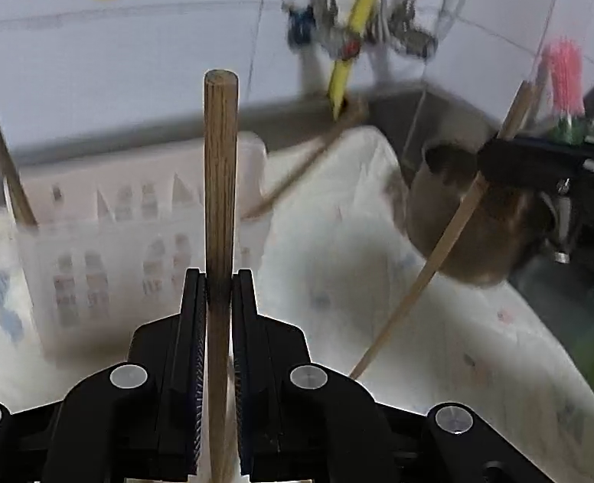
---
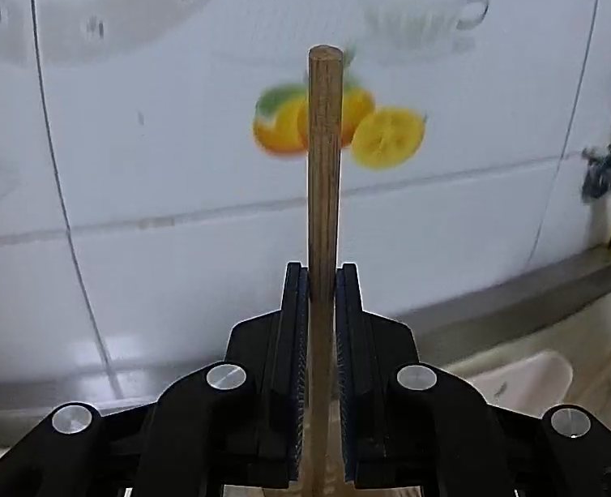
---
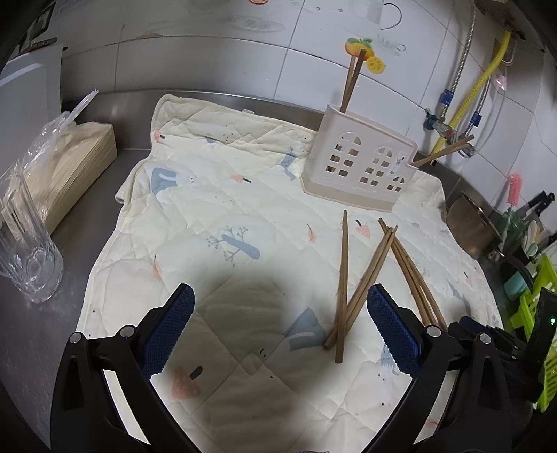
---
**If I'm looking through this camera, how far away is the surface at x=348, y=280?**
It's 237 millimeters away.

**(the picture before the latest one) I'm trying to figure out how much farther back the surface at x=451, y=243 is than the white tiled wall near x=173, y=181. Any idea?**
Depth difference is 100 millimeters.

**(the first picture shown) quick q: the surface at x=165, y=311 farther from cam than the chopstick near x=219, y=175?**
yes

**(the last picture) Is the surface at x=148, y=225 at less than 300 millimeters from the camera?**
yes

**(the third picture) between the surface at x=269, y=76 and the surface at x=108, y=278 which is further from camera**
The surface at x=269, y=76 is the farther one.

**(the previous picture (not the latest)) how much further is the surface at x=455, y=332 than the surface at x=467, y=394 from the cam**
Just about 287 millimeters.

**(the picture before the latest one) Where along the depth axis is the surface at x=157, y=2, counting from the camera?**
The depth is 186 millimeters.

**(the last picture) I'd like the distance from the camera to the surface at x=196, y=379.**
Around 122 millimeters.

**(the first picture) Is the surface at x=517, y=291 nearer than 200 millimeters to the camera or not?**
no

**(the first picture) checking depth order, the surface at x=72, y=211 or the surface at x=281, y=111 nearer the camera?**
The nearer one is the surface at x=72, y=211.

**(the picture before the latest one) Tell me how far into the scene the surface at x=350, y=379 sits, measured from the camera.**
The depth is 87 millimeters.

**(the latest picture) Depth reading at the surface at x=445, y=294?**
That's 255 millimeters.

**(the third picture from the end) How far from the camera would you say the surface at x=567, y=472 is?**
Roughly 343 millimeters.

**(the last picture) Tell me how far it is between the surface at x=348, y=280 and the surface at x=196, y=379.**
~191 millimeters

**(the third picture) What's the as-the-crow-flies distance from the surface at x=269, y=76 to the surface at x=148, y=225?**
The distance is about 321 millimeters.

